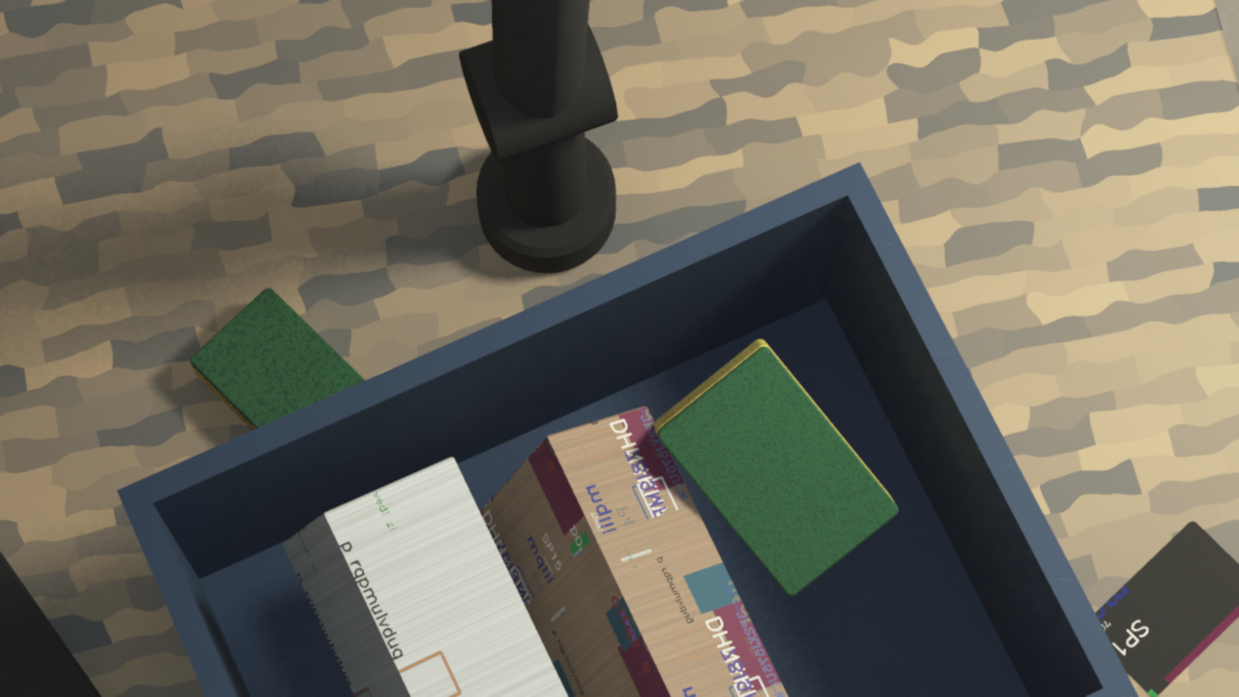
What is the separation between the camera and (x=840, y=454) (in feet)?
4.807

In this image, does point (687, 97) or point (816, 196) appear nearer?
point (816, 196)

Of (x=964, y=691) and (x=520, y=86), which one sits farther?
(x=964, y=691)

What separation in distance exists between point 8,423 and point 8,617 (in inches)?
4.34

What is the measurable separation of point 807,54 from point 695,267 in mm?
252

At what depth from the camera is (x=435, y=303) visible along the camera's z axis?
1657 millimetres

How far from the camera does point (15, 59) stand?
5.578 feet

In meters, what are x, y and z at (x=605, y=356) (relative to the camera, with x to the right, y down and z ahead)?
(-0.007, 0.004, 1.565)

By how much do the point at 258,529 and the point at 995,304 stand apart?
42.2 cm

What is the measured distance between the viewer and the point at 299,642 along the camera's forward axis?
1.599m

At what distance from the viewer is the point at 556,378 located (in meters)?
1.561

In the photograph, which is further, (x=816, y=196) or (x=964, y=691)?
(x=964, y=691)

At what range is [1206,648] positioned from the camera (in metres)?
1.599

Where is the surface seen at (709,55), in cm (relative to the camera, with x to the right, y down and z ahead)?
(5.1, -16.6, 170.0)

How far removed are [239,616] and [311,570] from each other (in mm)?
170

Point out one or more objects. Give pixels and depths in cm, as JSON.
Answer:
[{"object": "sponge", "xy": [775, 468], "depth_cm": 146.5}]

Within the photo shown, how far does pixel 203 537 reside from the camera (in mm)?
1541

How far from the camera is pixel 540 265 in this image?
1646 mm
